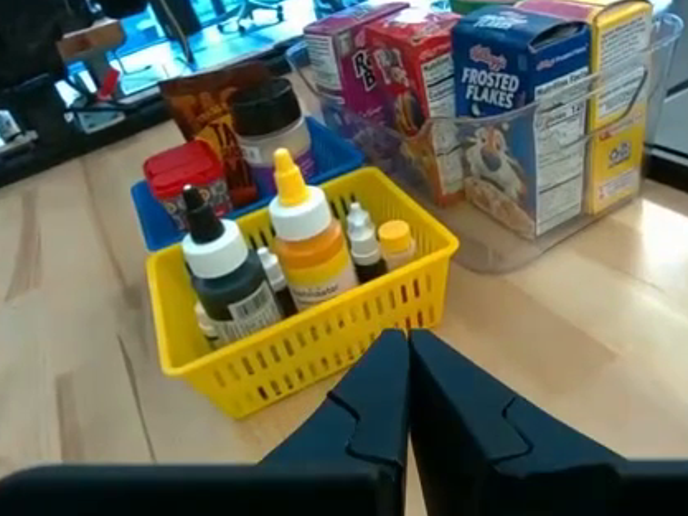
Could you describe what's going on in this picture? A dark gripper reaches over a light wooden table holding three containers. A yellow basket holds bottles, a blue basket behind it holds a few food containers, and a clear bin holds small cereal boxes. Part of a room with a chair shows in the background.
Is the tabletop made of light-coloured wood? Yes, it looks like light wood.
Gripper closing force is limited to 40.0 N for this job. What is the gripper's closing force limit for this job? The closing force limit is 40.0 N.
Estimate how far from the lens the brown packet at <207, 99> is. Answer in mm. 373 mm
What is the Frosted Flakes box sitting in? A clear plastic bin
